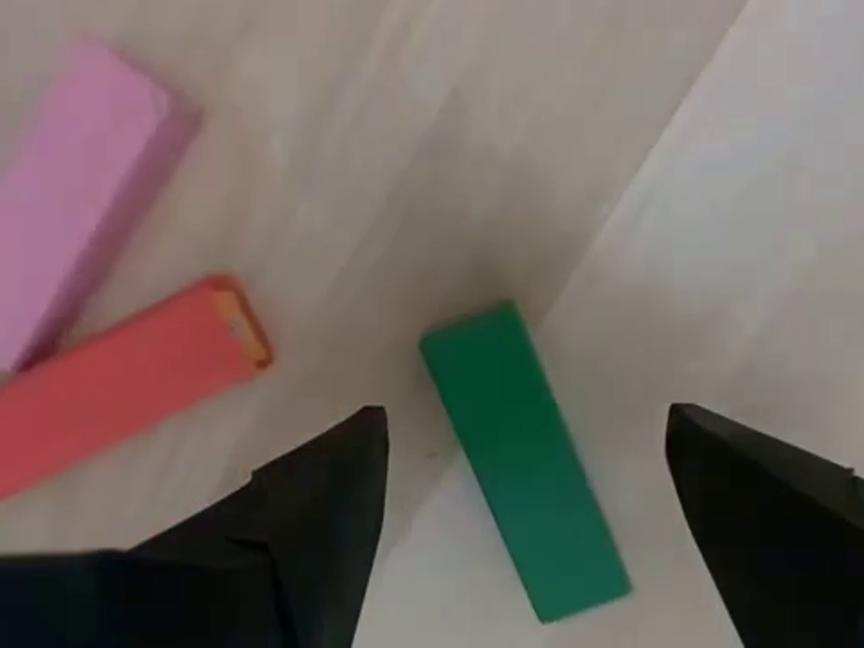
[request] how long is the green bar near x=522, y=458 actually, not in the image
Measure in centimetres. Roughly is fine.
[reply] 8 centimetres or so.
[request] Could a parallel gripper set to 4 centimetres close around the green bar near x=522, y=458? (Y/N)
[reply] Y
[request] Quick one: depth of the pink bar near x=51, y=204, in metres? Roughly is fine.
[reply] About 0.13 metres.
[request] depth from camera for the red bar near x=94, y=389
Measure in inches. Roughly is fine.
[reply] Its depth is about 5 inches.
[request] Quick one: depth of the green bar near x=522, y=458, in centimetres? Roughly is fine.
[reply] I'd say 14 centimetres.
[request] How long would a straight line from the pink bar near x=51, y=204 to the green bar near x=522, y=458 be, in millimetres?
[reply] I'd say 126 millimetres.
